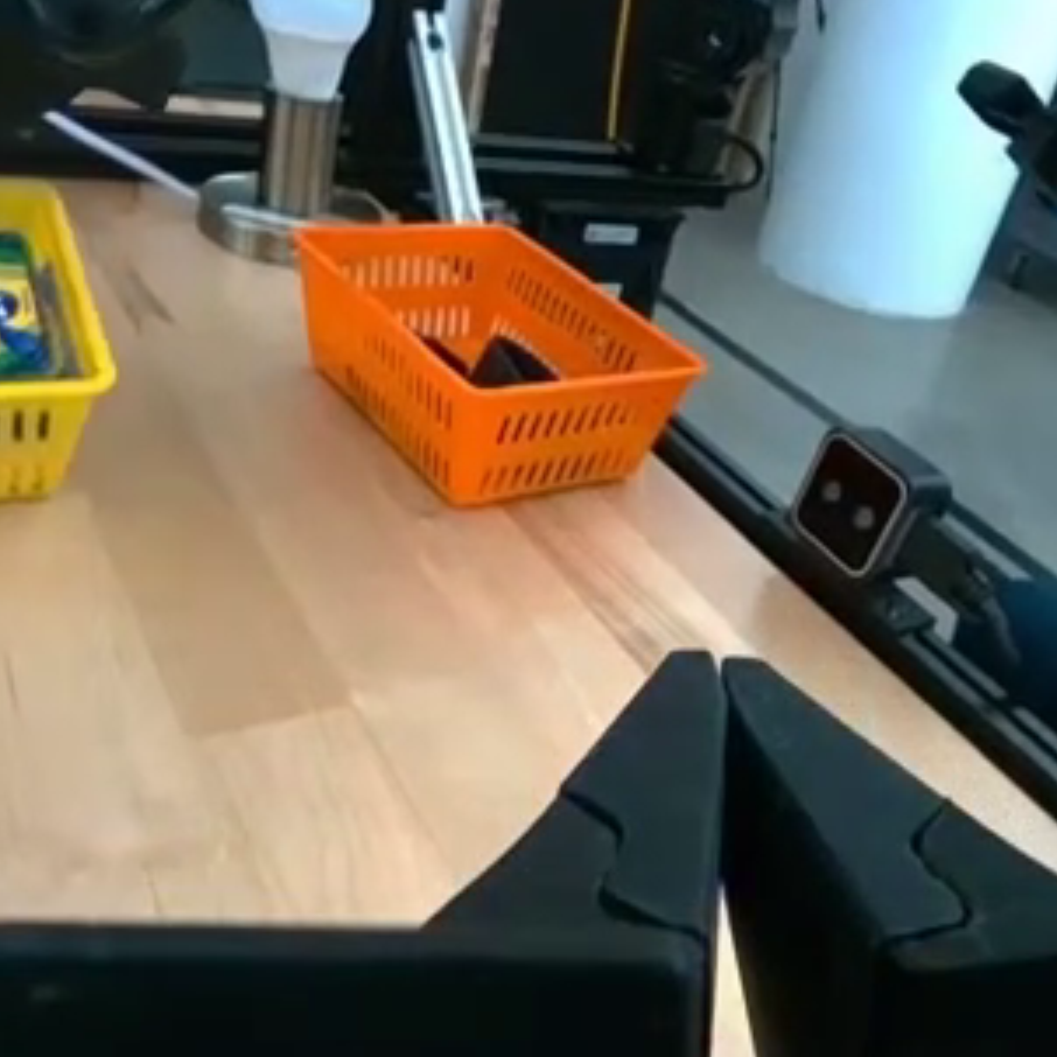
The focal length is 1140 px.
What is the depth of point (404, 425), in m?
0.456
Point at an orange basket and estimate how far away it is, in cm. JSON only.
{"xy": [505, 460], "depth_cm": 44.4}
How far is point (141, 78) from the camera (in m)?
0.346
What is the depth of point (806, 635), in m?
0.429
